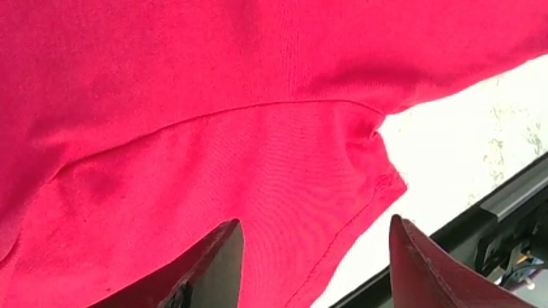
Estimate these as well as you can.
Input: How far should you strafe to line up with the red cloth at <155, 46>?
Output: 54 mm left
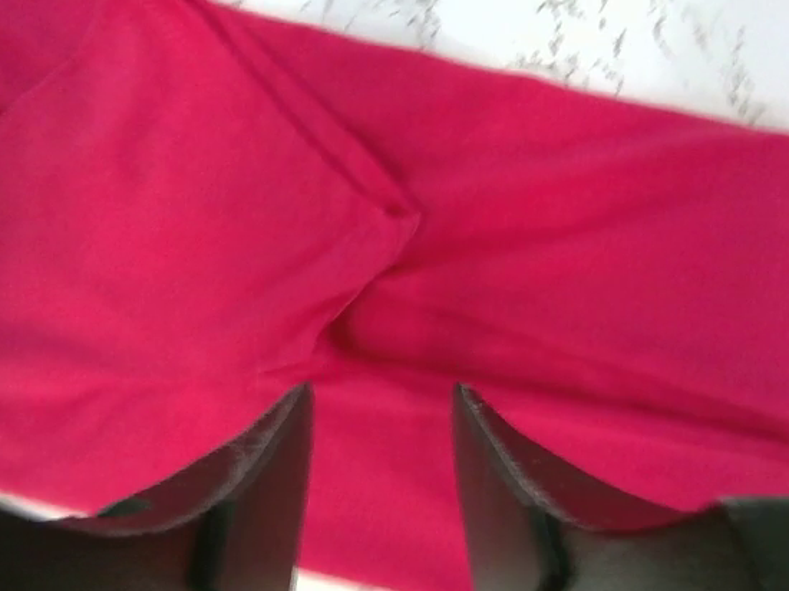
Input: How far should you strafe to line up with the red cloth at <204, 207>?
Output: 71 mm left
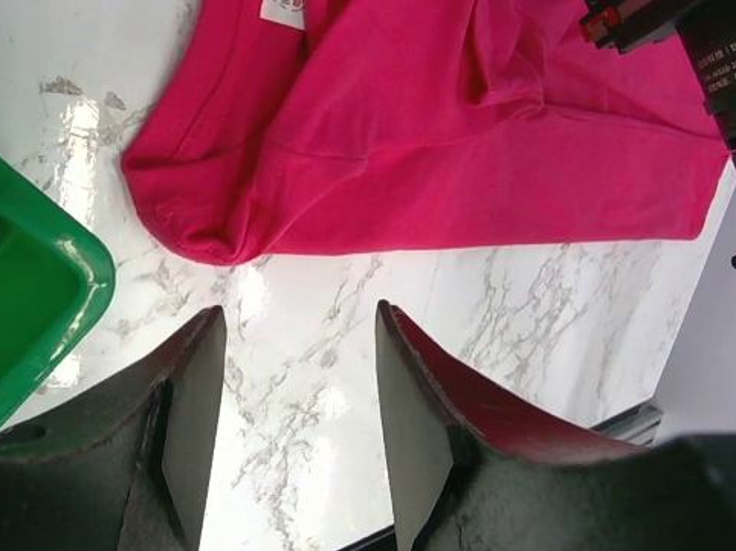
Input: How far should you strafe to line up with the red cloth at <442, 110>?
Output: 75 mm right
